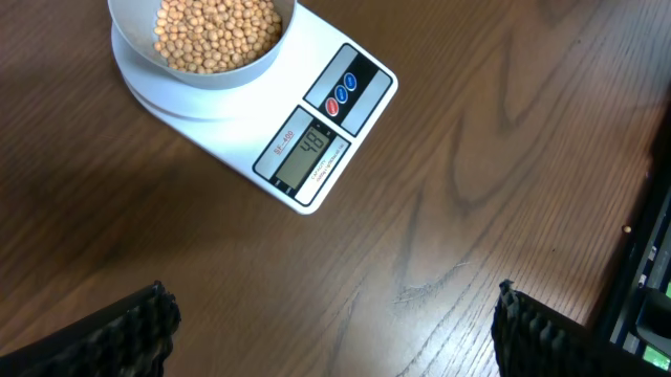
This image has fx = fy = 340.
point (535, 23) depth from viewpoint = 36 cm.
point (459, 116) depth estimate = 33 cm.
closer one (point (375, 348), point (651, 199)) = Point (375, 348).
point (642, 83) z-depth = 37 cm.
